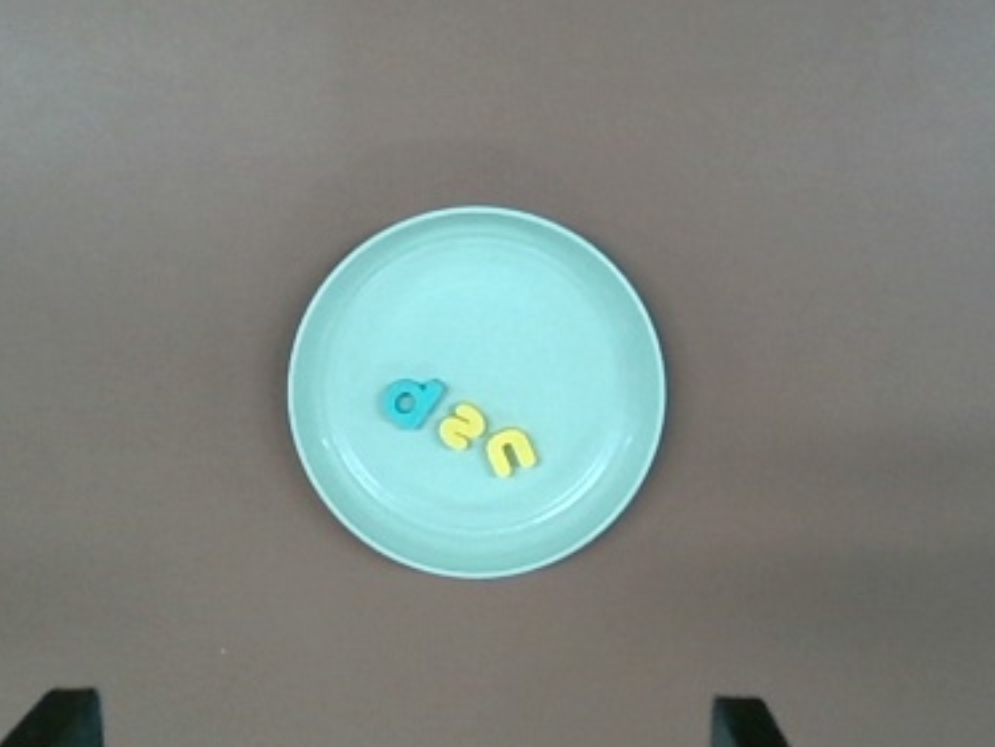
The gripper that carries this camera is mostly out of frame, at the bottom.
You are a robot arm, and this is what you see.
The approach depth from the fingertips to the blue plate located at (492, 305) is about 398 millimeters.
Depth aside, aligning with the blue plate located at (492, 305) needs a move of 19 millimeters to the right and 34 millimeters up.
